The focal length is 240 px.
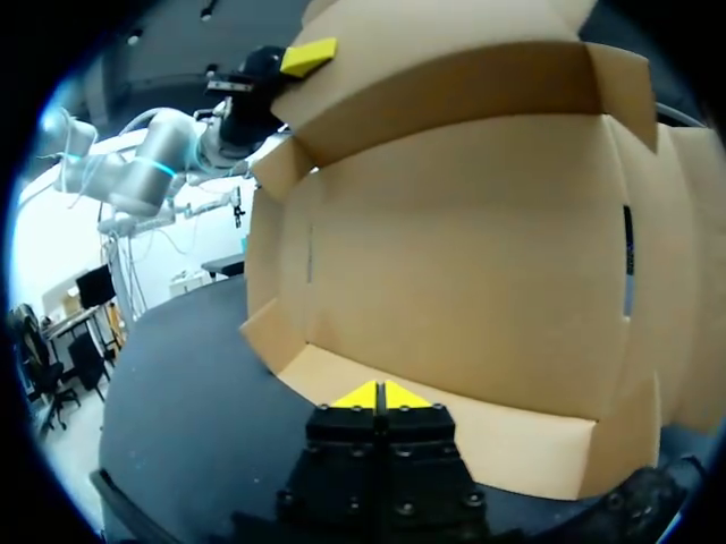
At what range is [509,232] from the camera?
9.2 centimetres

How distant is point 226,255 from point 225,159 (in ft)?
9.168

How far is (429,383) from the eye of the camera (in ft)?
0.428

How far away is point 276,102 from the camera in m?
0.143

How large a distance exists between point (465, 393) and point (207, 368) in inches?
7.88

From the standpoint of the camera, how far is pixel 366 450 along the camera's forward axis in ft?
0.216

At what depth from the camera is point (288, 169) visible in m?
0.159

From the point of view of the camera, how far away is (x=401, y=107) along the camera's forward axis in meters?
0.099

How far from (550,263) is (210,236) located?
10.127 ft

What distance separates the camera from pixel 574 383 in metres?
0.079

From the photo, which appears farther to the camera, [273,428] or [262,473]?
[273,428]

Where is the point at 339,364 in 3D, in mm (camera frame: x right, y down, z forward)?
(-29, 53, 165)

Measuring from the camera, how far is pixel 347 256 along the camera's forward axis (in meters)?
0.159

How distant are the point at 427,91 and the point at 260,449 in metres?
0.195

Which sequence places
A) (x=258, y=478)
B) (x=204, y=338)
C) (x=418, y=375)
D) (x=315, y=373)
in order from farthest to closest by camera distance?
(x=204, y=338) > (x=315, y=373) > (x=418, y=375) > (x=258, y=478)

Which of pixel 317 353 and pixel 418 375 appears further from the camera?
pixel 317 353

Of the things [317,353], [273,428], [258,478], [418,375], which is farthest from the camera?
[317,353]

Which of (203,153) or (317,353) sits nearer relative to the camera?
(317,353)

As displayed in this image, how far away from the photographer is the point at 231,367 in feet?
0.527

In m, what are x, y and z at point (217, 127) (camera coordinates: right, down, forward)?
(-0.194, -0.195, 0.182)

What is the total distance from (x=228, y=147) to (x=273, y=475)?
324 mm

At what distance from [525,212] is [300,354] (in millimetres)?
183

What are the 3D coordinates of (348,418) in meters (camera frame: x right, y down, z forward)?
(-0.011, 0.046, 0.077)
